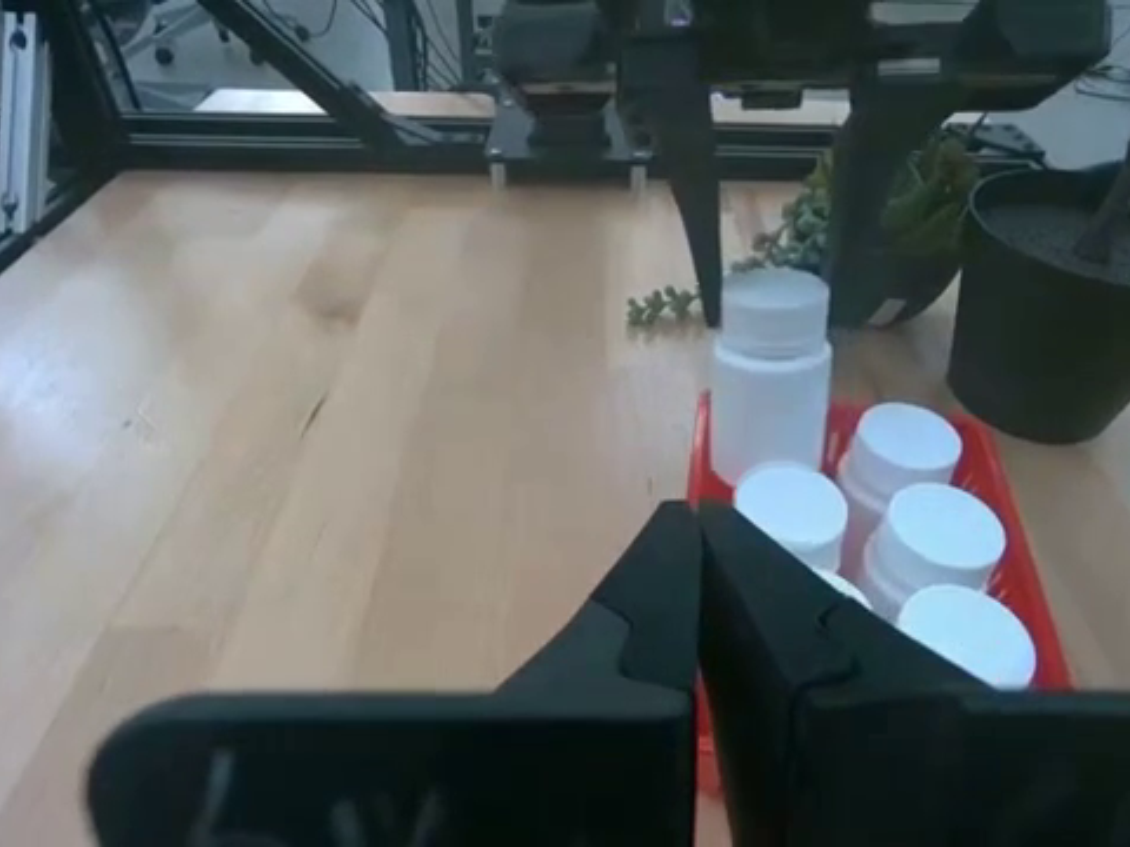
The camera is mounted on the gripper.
> How wide do my fingers need to spread to hold the cap?
~0.033 m
> Please compute the straight-line distance between the cap seen at [770, 302] and the table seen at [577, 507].
~0.136 m
> Is the black pot nearer the camera than the cap, or is it the reverse?
The cap
> Estimate the distance between the camera and the table.
~0.335 m
